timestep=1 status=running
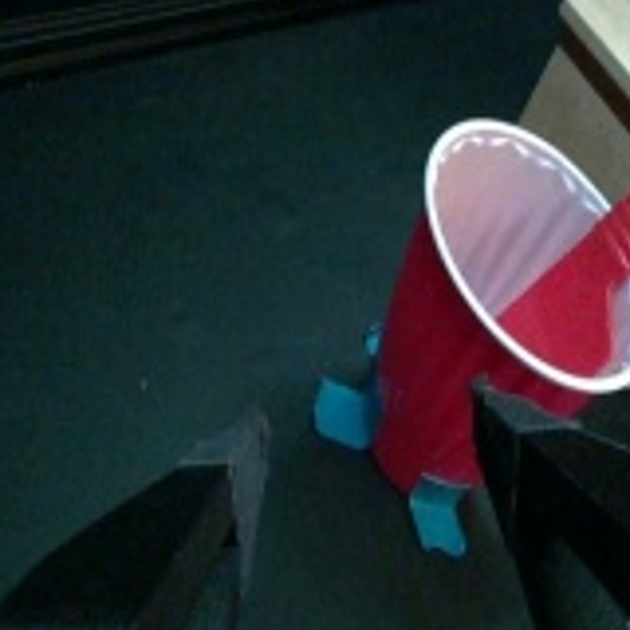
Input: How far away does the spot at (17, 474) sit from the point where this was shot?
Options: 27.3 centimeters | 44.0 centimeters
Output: 27.3 centimeters
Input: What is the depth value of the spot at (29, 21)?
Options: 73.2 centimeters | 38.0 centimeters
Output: 38.0 centimeters
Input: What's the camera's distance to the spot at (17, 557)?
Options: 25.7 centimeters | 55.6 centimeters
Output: 25.7 centimeters
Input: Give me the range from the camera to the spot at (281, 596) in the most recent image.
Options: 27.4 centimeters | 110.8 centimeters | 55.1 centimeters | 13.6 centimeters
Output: 27.4 centimeters
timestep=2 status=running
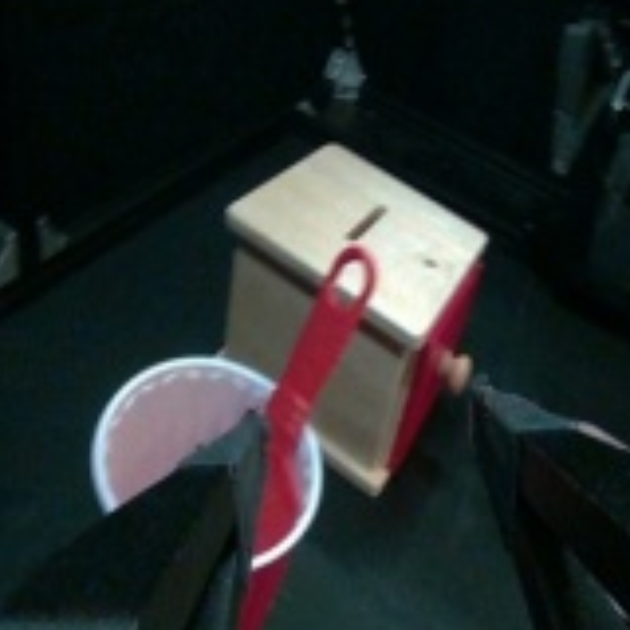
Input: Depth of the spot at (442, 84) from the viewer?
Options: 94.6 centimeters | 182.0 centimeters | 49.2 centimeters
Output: 94.6 centimeters
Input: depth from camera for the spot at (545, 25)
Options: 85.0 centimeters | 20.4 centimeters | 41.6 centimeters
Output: 85.0 centimeters
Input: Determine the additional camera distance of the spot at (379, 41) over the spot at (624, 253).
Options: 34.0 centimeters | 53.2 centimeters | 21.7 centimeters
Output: 34.0 centimeters
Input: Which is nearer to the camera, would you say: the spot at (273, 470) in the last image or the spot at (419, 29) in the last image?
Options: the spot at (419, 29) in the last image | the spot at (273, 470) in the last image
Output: the spot at (273, 470) in the last image
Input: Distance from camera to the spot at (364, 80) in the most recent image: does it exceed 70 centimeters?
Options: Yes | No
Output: Yes
